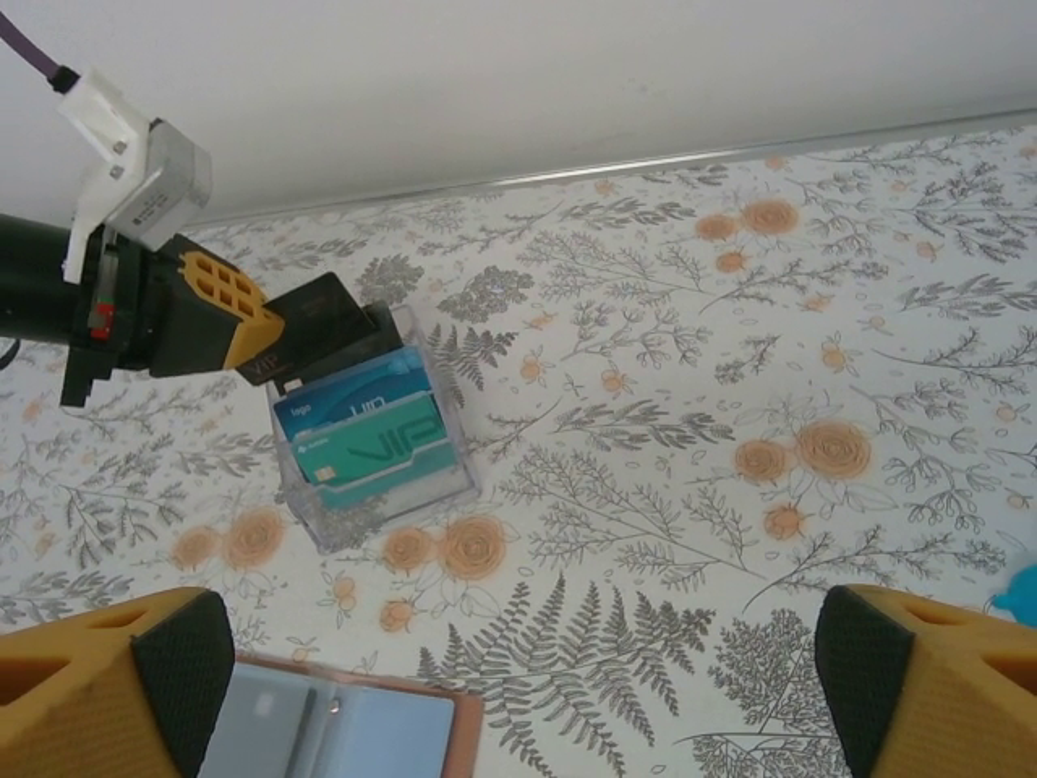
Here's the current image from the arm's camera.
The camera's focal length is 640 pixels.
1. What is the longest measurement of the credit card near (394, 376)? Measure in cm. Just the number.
9.4
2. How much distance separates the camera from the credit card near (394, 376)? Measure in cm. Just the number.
39.3
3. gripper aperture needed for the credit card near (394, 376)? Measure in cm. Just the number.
2.8
